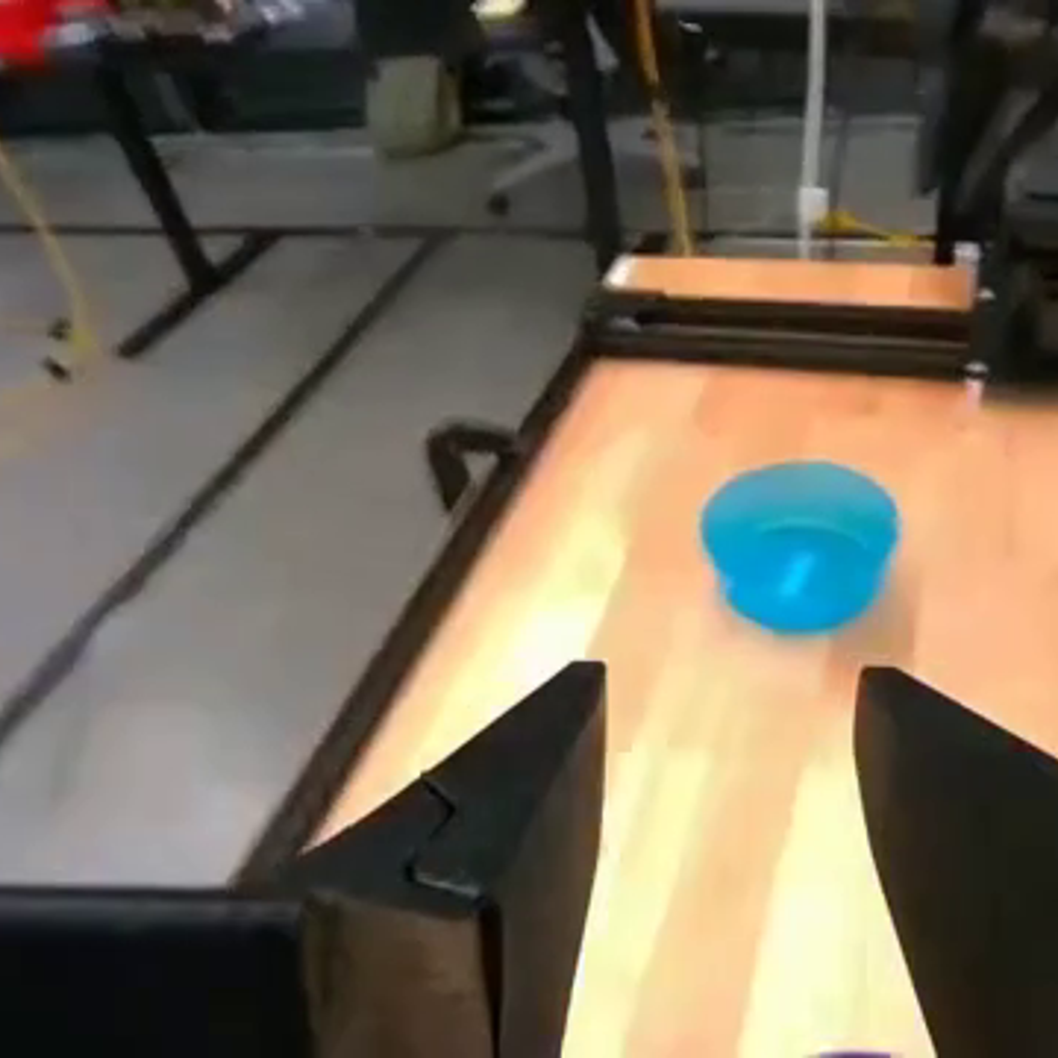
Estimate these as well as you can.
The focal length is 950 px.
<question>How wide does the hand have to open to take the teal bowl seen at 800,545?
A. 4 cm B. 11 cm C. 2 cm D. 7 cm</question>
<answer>B.</answer>
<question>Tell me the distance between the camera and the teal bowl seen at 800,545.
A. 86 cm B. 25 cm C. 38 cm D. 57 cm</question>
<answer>D.</answer>
